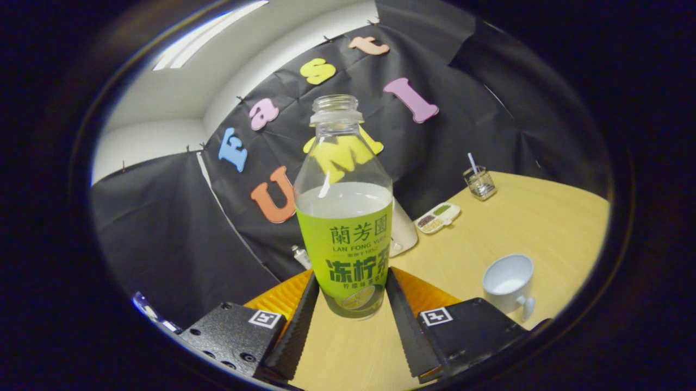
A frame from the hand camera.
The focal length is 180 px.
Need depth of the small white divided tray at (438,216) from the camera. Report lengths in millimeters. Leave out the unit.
540
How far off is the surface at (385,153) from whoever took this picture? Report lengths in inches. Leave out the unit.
30.0
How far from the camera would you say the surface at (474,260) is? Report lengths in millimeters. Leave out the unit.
281
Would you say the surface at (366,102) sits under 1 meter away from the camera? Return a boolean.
True
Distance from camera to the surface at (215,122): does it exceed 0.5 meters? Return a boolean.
True
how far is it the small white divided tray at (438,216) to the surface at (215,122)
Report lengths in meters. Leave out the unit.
1.631
